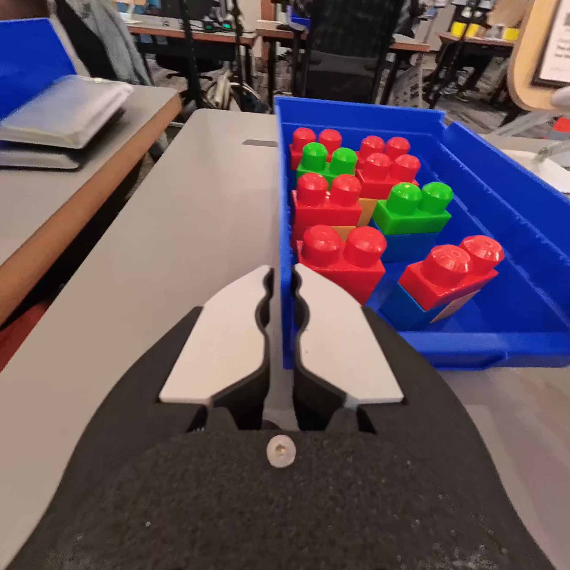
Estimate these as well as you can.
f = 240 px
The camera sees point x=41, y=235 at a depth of twenty-two centimetres.
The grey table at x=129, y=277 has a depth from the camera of twenty-three centimetres.
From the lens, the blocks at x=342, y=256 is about eighteen centimetres away.
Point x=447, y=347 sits fifteen centimetres from the camera.
